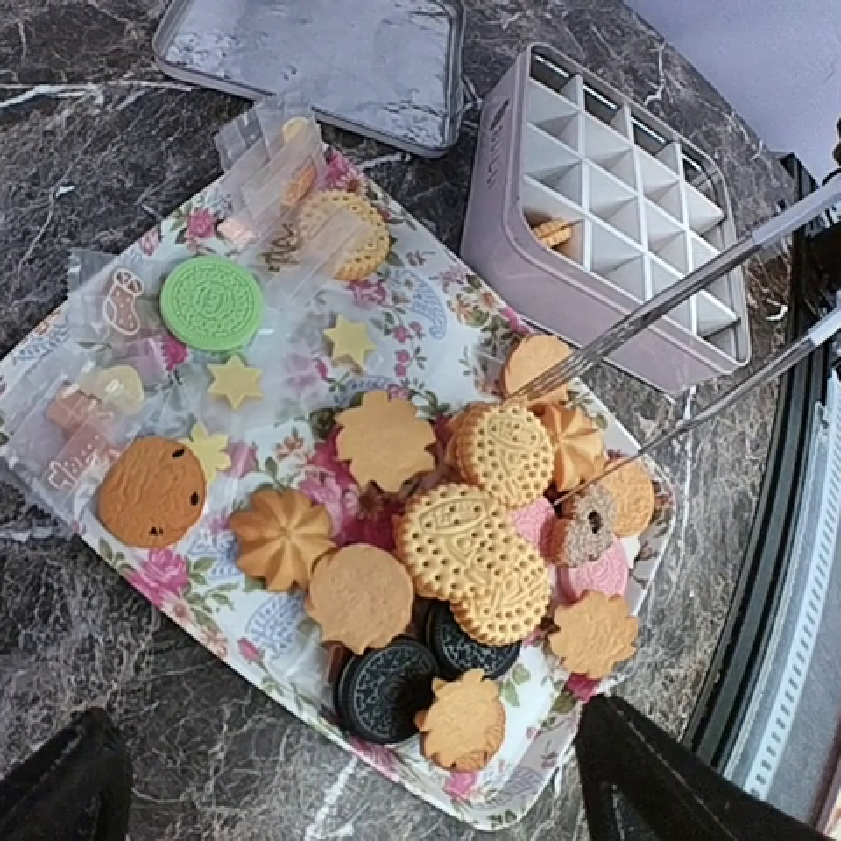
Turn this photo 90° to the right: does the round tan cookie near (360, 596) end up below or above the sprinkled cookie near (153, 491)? Below
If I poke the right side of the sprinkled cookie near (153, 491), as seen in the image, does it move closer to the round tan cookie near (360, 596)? No
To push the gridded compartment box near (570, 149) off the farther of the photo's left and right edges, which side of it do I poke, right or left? Right
